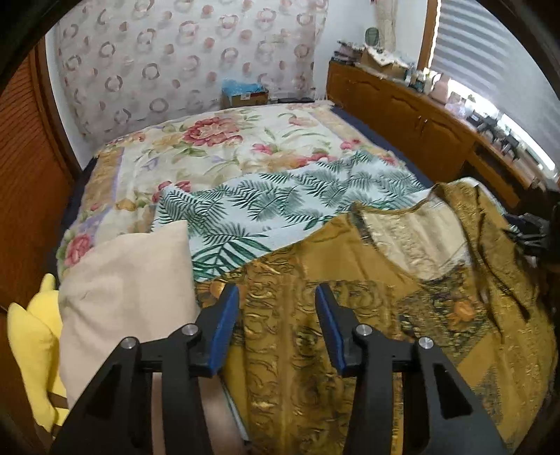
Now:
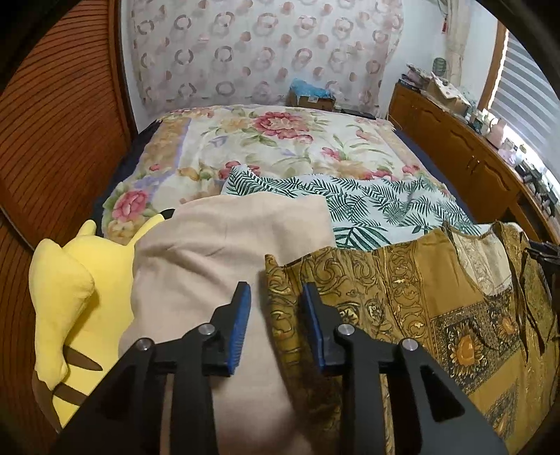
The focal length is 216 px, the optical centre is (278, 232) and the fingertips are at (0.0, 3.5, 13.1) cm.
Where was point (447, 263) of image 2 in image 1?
[346, 259]
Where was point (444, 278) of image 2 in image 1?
[344, 279]
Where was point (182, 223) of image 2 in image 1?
[73, 276]
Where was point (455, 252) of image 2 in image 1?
[364, 241]
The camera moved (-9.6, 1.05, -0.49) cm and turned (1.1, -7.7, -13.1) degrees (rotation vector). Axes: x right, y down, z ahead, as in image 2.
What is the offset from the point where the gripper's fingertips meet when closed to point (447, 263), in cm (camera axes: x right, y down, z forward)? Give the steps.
Match in image 1: (346, 259)
Lens distortion: too large to triangulate
Depth ≈ 16.6 cm
Right of the camera ≈ 16.9 cm
Down from the camera ≈ 3.1 cm
From the fingertips = (right, down, depth) − fingertips = (16.9, 3.1, 16.6) − (0.0, 3.5, 13.1) = (16.9, -0.4, 3.5) cm
Between the fingers? no
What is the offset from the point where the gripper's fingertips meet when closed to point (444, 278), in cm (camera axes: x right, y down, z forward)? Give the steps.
Match in image 1: (344, 279)
Lens distortion: too large to triangulate
Depth ≈ 15.6 cm
Right of the camera ≈ 15.7 cm
Down from the camera ≈ 4.3 cm
From the fingertips = (right, down, depth) − fingertips = (15.7, 4.3, 15.6) − (0.0, 3.5, 13.1) = (15.7, 0.8, 2.5) cm
Between the fingers? no
